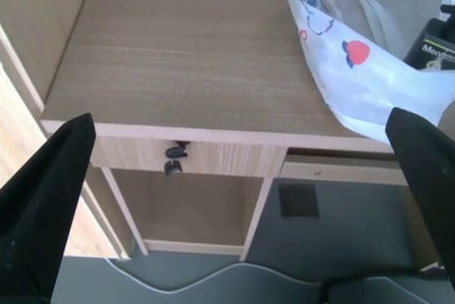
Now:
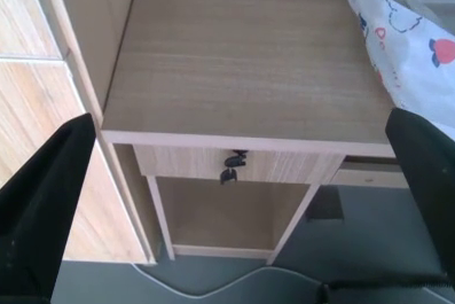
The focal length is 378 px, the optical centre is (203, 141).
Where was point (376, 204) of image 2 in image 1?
[351, 202]
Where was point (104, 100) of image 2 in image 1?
[47, 91]
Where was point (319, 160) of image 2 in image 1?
[262, 152]
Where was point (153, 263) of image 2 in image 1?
[125, 258]
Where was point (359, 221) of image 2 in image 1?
[333, 219]
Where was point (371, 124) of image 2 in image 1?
[308, 116]
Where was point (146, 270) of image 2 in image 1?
[119, 265]
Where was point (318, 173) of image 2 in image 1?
[265, 166]
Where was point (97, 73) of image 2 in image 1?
[38, 65]
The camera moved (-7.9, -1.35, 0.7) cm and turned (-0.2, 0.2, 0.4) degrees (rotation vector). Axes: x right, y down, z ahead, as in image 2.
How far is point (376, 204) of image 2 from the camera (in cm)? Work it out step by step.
Match in image 1: (351, 202)
Lens distortion: small
With the camera's turn undone = (351, 202) rotated by (0.2, -0.2, -0.4) degrees = (350, 200)
Parallax in x = 350 − 376 = -26 px
Pixels from centre = 350 − 203 = 147 px
Depth = (focal length × move right − pixels from centre × move ahead) / parallax = (378 × (-7.9) − 147 × 0.7) / (-26) = (-2986.2 − 102.9) / (-26) = -3089.1 / (-26) = 118.8 cm
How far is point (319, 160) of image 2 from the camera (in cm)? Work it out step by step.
Match in image 1: (262, 152)
Lens distortion: small
With the camera's turn undone = (262, 152) rotated by (0.2, -0.2, -0.4) degrees = (261, 150)
Parallax in x = 261 − 319 = -58 px
Pixels from centre = 261 − 203 = 58 px
Depth = (focal length × move right − pixels from centre × move ahead) / parallax = (378 × (-7.9) − 58 × 0.7) / (-58) = (-2986.2 − 40.6) / (-58) = -3026.8 / (-58) = 52.2 cm
